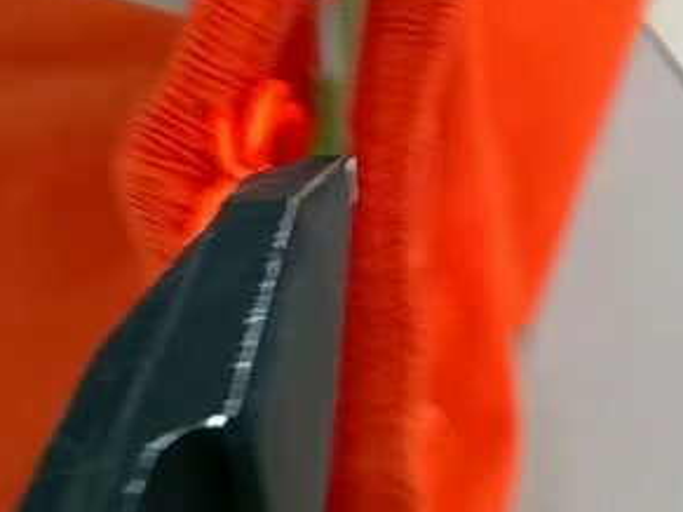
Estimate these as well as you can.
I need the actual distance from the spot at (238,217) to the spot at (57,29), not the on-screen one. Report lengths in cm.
25.9 centimeters.
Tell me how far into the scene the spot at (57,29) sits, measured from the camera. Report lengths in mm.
312 millimeters.
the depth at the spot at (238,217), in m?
0.077 meters.
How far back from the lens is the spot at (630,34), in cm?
29.9 centimeters.
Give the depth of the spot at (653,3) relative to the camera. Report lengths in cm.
34.5 centimeters.
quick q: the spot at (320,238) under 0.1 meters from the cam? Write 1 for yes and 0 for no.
1
